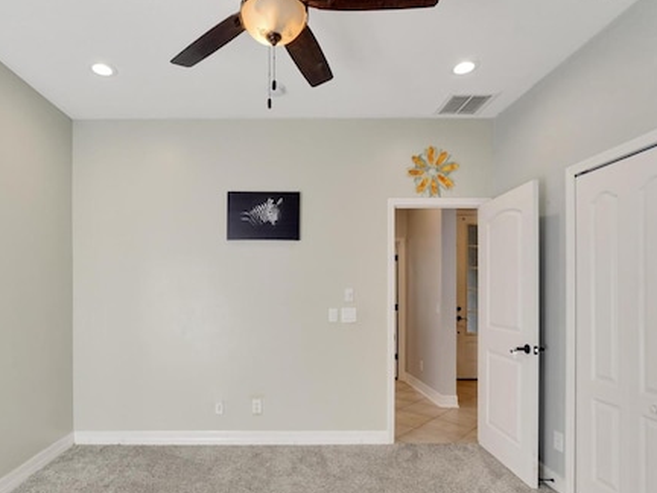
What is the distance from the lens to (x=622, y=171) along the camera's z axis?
2266 mm

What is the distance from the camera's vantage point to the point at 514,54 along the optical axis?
2.57 metres

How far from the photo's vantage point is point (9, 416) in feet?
7.62

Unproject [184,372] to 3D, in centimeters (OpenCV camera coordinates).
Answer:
(-123, 107, 316)

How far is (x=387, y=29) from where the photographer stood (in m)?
2.25

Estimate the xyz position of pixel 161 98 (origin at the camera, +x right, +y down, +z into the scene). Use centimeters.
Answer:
(-127, -111, 290)

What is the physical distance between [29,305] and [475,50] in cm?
338

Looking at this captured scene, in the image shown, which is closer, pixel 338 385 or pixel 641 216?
pixel 641 216

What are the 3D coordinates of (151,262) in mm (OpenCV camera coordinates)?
(-1520, 140, 3187)

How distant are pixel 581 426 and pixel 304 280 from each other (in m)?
2.08

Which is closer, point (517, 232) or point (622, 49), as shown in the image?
point (622, 49)

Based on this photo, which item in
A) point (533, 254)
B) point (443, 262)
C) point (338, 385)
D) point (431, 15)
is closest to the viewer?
point (431, 15)

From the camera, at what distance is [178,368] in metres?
3.16

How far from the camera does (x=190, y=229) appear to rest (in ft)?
10.6

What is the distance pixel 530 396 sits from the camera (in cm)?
267

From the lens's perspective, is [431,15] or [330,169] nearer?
[431,15]

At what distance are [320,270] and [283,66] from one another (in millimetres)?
1583

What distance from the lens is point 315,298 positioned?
333cm

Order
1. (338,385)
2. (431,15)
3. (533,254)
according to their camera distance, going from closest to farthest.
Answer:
(431,15) → (533,254) → (338,385)

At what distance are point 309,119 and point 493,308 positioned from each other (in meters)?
2.13

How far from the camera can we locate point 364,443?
3.25 metres

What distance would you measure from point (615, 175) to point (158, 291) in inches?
126

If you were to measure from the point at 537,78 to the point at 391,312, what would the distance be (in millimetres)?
1977
